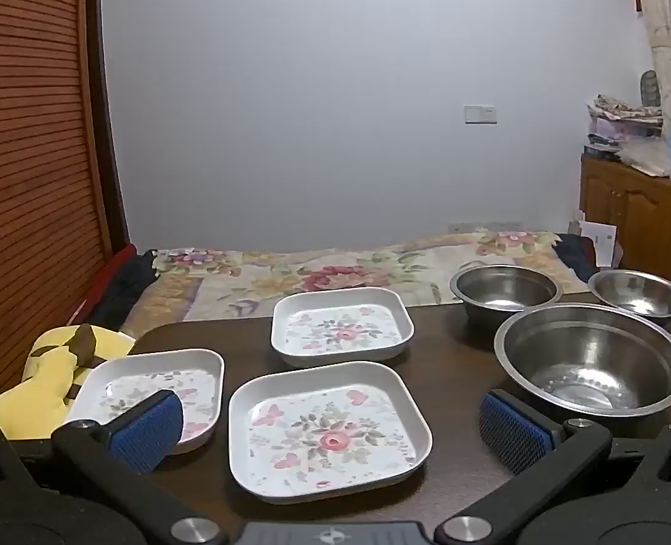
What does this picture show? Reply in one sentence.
A robot gripper's view of a dark table holding three white floral trays and three metal bowls, with a bed behind it.
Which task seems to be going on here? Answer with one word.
Sorting
How far off is the dark table at (455, 372) from the floral cover at (331, 273)?
1.03 m
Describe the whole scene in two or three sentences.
Three white trays with pink flower patterns and three shiny metal bowls sit on a dark brown table, with two black gripper arms with blue pads in the foreground. A yellow plush toy lies at the left, near a reddish-brown slatted panel. Behind the table is a bed with a floral cover against a plain pale wall, and a wooden cabinet piled with items stands on the right.
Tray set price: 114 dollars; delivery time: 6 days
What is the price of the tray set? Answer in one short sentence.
The tray set costs 114 dollars.
